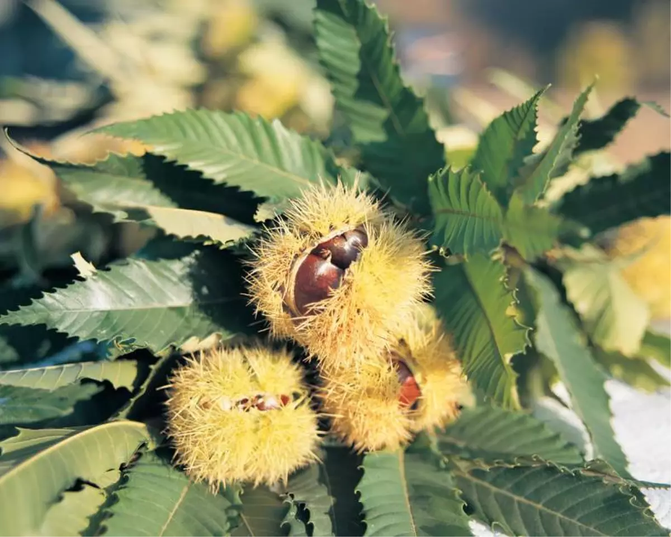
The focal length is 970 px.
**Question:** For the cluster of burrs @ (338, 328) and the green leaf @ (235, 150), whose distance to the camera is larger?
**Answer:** The green leaf

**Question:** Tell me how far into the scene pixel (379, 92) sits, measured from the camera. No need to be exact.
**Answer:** 464 millimeters

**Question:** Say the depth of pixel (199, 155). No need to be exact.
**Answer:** 442 millimeters

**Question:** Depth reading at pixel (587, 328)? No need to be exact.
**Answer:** 521 millimeters

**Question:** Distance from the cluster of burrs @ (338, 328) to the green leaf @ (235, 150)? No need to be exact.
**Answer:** 114 millimeters

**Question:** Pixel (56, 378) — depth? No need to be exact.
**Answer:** 406 millimeters

